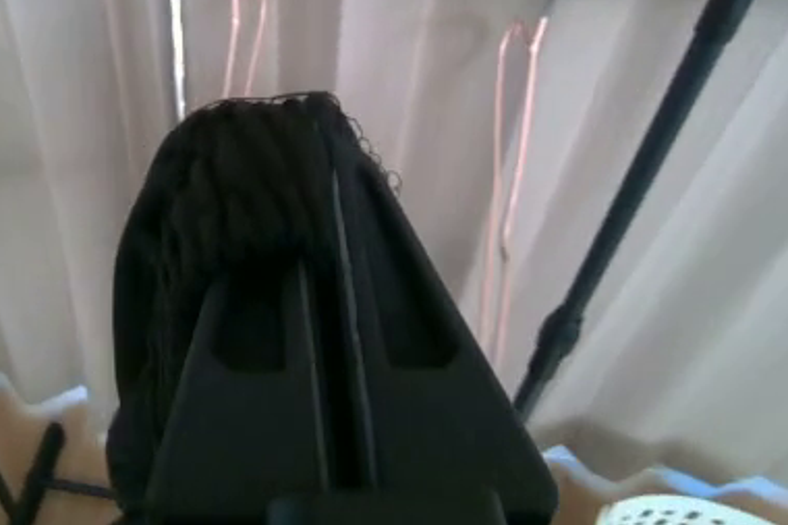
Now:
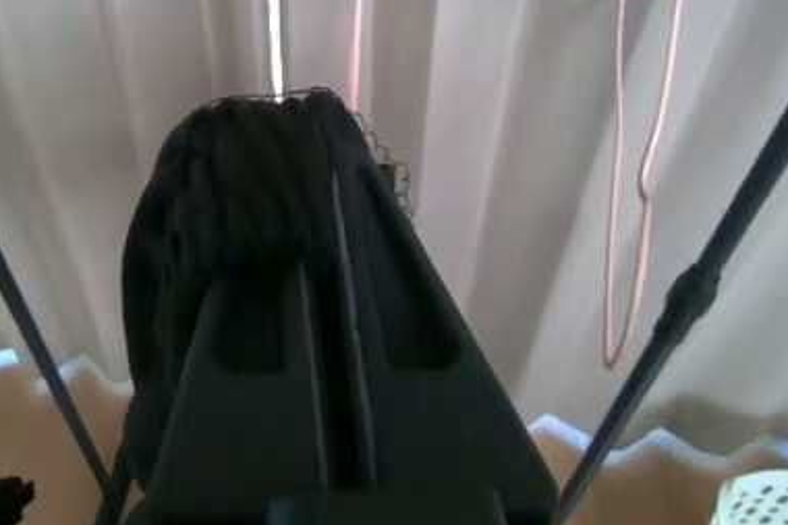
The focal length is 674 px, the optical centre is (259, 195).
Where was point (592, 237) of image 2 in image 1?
[490, 270]
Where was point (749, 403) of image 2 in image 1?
[637, 431]
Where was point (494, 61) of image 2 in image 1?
[394, 99]
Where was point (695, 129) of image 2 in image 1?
[582, 171]
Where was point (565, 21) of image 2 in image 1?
[458, 66]
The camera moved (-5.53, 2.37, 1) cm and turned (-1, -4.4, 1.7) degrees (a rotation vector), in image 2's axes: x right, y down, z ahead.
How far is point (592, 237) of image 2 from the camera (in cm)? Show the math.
In image 1: (490, 270)
Lens distortion: small
With the camera's turn undone = (490, 270) rotated by (1, 4.4, -1.7) degrees = (551, 252)
Disparity in x = 551 − 592 = -41 px
Pixels from centre = 551 − 259 = 292 px
Depth = (focal length × move right − pixels from centre × move ahead) / disparity = (674 × (-5.53) − 292 × 1) / (-41) = (-3727.22 − 292) / (-41) = -4019.22 / (-41) = 98.0 cm
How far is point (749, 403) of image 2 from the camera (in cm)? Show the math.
In image 1: (637, 431)
Lens distortion: small
With the camera's turn undone = (637, 431) rotated by (1, 4.4, -1.7) degrees = (713, 416)
Disparity in x = 713 − 749 = -36 px
Pixels from centre = 713 − 259 = 454 px
Depth = (focal length × move right − pixels from centre × move ahead) / disparity = (674 × (-5.53) − 454 × 1) / (-36) = (-3727.22 − 454) / (-36) = -4181.22 / (-36) = 116.1 cm
